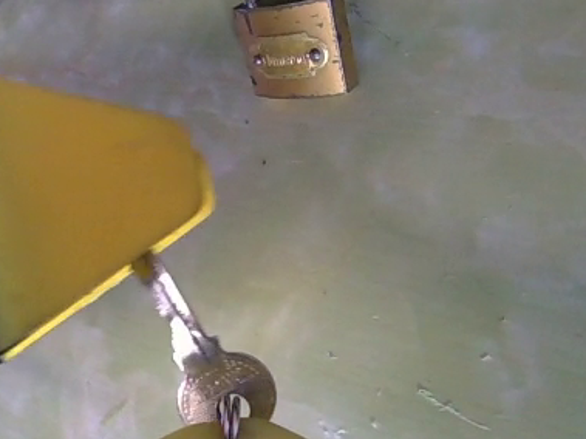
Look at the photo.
Between point (x=51, y=130) and point (x=545, y=311), the greater distance from the camera belongs to point (x=545, y=311).
Between point (x=44, y=56) and point (x=88, y=245), the more distant from the lens is point (x=44, y=56).
From where the picture was taken, point (x=39, y=405) is about 0.199 meters away.
